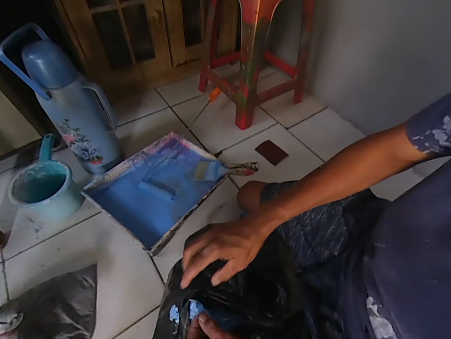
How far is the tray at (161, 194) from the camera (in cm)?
72.5
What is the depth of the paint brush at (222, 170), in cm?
74.7
